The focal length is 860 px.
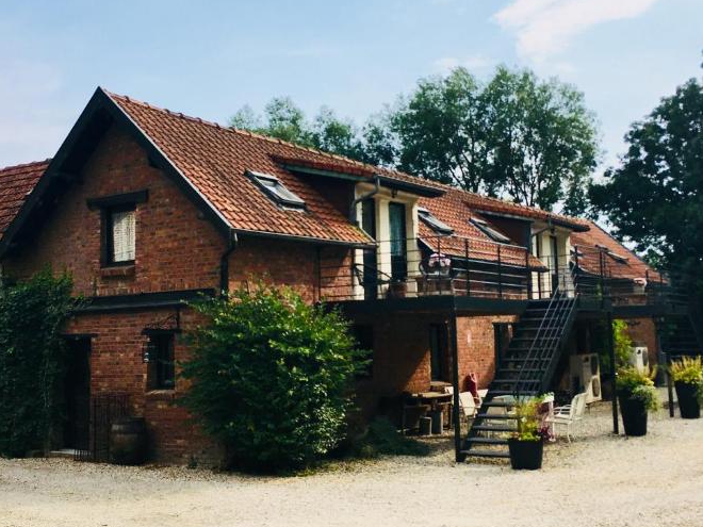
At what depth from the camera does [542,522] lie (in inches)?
409

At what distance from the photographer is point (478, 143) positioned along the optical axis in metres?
53.9

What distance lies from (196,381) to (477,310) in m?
5.82

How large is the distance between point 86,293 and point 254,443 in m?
5.81

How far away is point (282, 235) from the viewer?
16.3 m

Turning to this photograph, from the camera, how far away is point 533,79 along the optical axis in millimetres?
53271

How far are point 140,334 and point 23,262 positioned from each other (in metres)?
4.45

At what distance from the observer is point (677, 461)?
1509 centimetres

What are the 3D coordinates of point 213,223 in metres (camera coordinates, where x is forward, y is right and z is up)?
(15.89, -2.54, 0.75)

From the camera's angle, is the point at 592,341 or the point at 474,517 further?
the point at 592,341

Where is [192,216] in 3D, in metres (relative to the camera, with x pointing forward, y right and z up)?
(16.67, -3.08, 0.91)

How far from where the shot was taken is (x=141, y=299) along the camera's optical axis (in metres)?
17.2

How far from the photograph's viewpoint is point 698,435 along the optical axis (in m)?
18.4

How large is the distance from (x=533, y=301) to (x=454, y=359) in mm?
3849

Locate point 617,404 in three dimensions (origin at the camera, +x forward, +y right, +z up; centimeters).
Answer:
(1987, 611, -323)

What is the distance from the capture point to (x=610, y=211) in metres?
47.3

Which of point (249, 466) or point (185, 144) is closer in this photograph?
point (249, 466)

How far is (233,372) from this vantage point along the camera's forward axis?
48.7ft

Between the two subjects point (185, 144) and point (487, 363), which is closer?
point (185, 144)

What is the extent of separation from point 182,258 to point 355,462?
509 cm

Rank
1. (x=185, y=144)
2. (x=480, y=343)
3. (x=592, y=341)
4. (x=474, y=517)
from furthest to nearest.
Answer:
(x=592, y=341)
(x=480, y=343)
(x=185, y=144)
(x=474, y=517)

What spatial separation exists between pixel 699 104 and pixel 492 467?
34657 mm

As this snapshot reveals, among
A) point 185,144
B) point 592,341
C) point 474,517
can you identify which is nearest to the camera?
point 474,517
